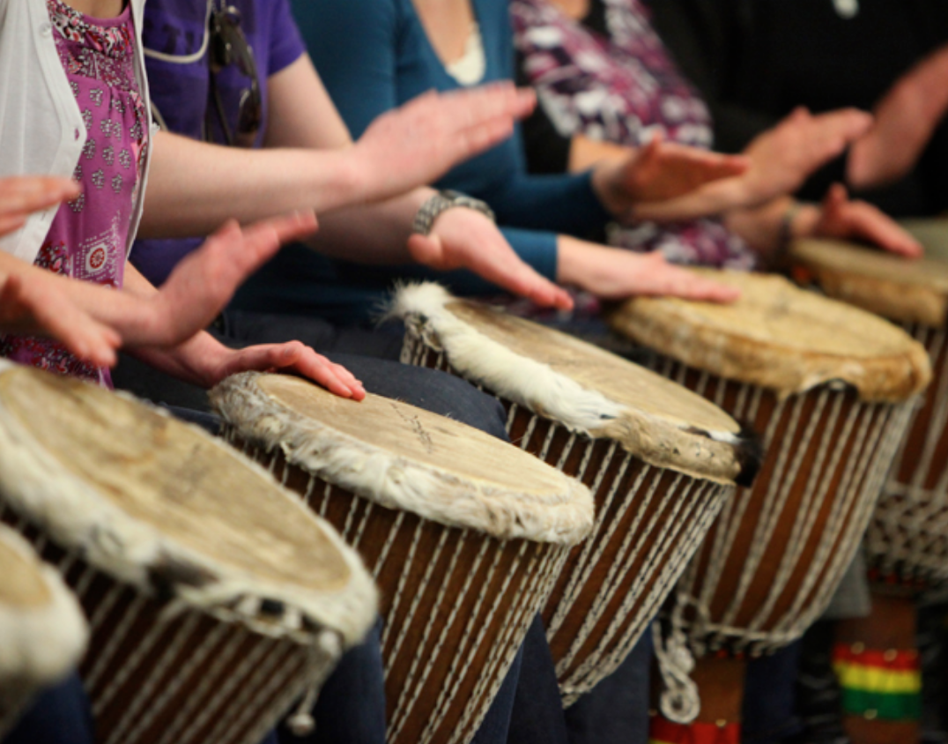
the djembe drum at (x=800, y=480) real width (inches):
12.2
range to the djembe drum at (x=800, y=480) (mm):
1582
